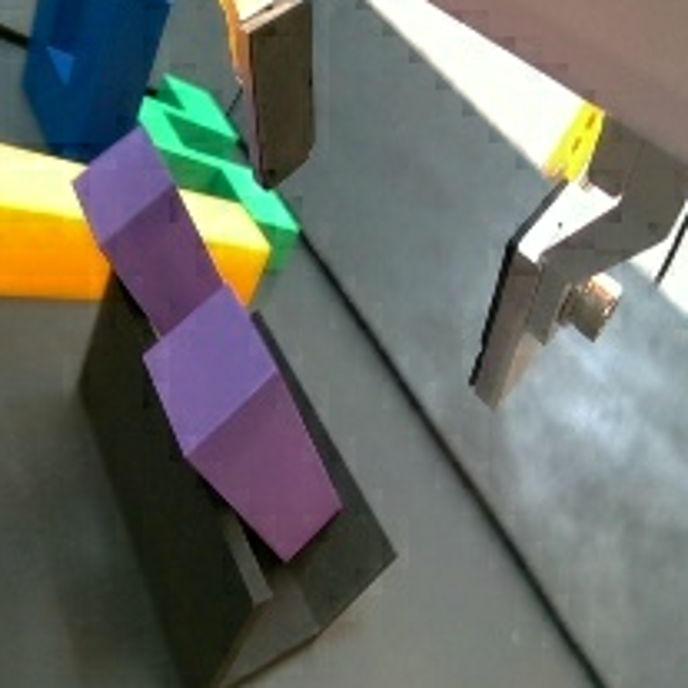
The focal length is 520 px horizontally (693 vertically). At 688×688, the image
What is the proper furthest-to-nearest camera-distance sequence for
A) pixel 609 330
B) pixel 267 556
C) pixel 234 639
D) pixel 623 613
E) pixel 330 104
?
1. pixel 330 104
2. pixel 609 330
3. pixel 623 613
4. pixel 267 556
5. pixel 234 639

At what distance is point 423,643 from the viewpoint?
24.7 cm

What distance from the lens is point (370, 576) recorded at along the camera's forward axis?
21.3cm

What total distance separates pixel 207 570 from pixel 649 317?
363 mm

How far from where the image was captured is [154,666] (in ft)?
0.56

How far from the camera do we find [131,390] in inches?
7.67

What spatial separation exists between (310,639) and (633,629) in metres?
0.22

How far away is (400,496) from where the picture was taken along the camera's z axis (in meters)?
0.31

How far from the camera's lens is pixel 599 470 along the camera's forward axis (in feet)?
1.14

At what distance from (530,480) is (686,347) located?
145 millimetres

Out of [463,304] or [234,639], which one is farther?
[463,304]

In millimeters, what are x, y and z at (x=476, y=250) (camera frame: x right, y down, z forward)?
(110, -57, 431)

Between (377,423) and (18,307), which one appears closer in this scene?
(18,307)

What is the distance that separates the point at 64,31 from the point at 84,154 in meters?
0.07

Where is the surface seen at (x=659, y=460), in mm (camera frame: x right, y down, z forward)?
(213, 59, 347)

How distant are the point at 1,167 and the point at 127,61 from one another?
3.82 inches

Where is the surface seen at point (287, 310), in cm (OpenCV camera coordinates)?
(-4.0, -1.8, 37.5)

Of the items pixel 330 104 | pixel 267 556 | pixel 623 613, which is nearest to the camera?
pixel 267 556

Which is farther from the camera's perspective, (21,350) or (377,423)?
(377,423)

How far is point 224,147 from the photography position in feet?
1.44

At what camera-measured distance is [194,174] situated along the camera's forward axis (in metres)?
0.37

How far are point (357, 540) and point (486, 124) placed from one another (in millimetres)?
366

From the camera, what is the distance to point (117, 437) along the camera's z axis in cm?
20.1
